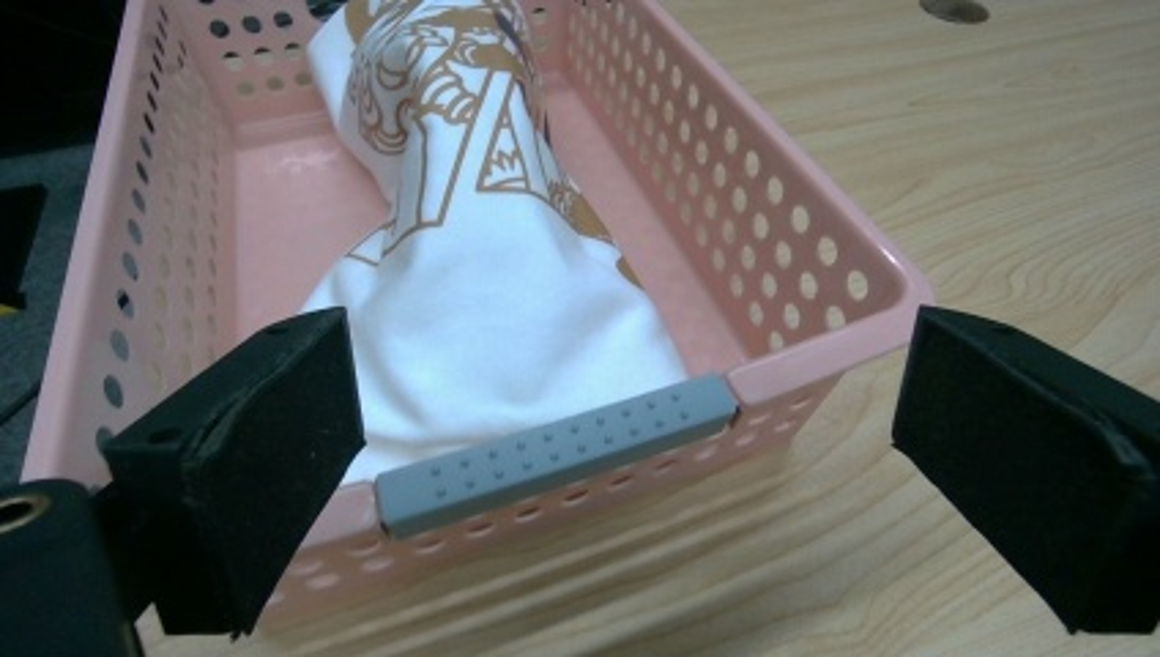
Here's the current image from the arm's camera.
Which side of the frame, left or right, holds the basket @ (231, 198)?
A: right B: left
B
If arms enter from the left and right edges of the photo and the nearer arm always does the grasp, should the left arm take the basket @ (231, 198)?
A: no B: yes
B
